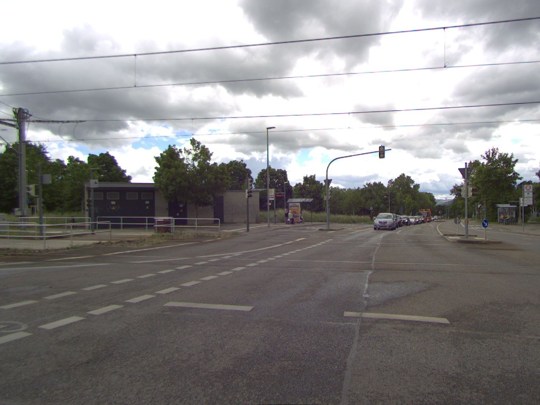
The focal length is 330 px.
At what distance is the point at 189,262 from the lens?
32.3 feet

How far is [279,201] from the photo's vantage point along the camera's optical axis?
57.0 meters

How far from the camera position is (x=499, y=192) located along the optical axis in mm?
49827

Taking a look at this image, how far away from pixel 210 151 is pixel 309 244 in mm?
18409

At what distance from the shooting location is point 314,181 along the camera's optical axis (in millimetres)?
66780

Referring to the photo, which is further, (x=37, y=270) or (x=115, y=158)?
(x=115, y=158)

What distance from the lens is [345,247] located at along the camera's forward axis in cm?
1326

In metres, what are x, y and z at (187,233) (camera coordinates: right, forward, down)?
(-4.91, 20.12, 1.76)

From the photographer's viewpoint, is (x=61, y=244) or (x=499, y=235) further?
(x=499, y=235)

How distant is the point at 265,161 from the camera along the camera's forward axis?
60517mm

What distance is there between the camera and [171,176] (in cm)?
2689

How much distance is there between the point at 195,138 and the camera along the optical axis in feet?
96.0

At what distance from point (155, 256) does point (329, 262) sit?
5.70m

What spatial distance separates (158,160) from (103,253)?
17.8m

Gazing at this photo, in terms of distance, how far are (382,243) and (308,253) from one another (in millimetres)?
5398

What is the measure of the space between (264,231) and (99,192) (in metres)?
16.8

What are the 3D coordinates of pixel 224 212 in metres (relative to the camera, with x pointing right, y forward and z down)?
(-4.70, 34.88, 1.00)

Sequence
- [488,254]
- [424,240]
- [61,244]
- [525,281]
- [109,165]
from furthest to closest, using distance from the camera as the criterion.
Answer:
[109,165], [424,240], [61,244], [488,254], [525,281]

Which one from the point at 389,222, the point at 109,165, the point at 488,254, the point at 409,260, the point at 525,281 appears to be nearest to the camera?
the point at 525,281

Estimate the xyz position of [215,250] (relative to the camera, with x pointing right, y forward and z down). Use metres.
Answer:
(-2.01, 12.57, 1.75)

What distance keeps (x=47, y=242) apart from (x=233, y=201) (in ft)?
68.7

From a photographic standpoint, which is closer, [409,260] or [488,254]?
[409,260]

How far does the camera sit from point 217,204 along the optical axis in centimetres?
3448
